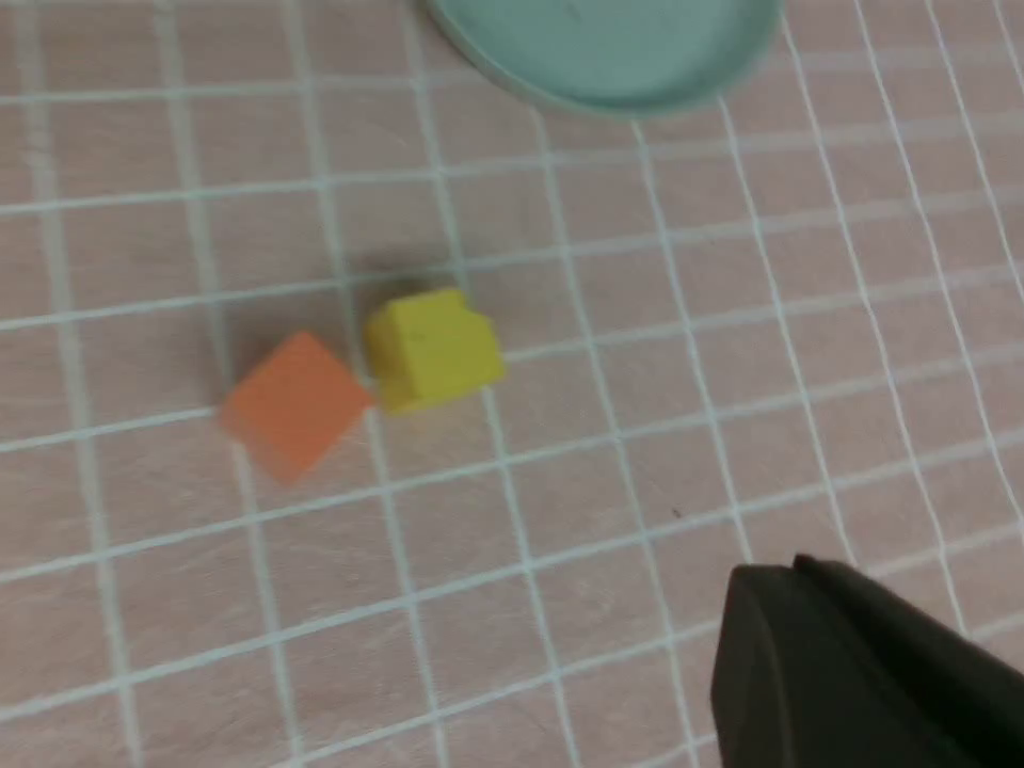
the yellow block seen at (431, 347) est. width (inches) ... 2
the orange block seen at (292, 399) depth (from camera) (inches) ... 12
